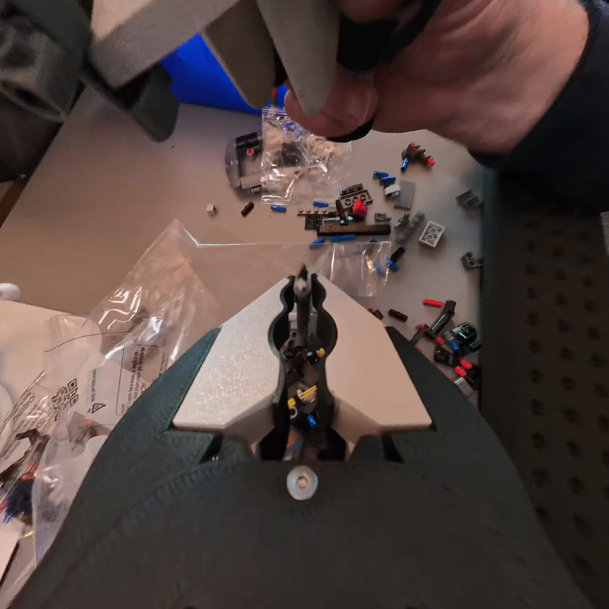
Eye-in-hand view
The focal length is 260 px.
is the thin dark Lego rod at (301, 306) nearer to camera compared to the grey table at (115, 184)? Yes.
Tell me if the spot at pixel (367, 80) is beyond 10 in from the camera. No.
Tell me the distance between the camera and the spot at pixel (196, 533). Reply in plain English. Roughly 1.7 in.
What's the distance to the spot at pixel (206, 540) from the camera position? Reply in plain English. It's roughly 1.7 in from the lens.
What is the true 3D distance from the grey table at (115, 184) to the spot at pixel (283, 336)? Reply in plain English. About 12.5 in apart.
